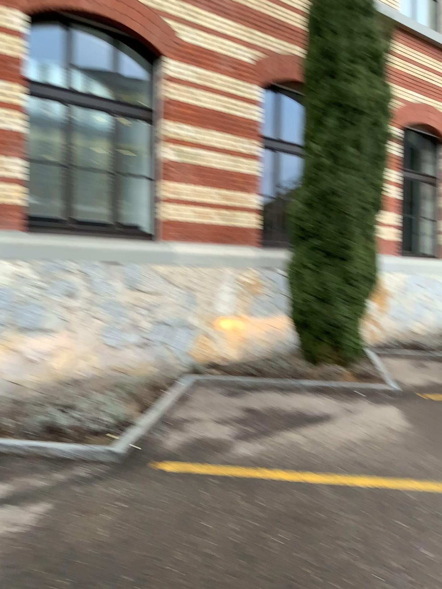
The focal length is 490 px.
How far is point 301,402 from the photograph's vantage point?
4.76 meters

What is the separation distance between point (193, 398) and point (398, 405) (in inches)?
79.7

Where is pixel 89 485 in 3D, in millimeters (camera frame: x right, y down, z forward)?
(-843, 1278, 3158)

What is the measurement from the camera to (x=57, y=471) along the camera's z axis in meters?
3.34

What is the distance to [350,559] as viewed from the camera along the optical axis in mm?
2312

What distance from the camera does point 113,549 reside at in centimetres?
236

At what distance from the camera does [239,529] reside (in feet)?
8.55

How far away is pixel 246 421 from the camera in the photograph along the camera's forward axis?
172 inches

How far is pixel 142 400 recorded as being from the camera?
457 centimetres

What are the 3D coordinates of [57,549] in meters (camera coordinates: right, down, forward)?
(-0.79, 1.28, 2.38)

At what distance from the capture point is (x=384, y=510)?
9.27ft

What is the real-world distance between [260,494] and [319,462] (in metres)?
0.67

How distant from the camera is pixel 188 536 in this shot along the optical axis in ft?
8.25

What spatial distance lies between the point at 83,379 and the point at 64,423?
3.52ft

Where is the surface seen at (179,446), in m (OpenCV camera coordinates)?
(-0.31, 1.23, 3.78)
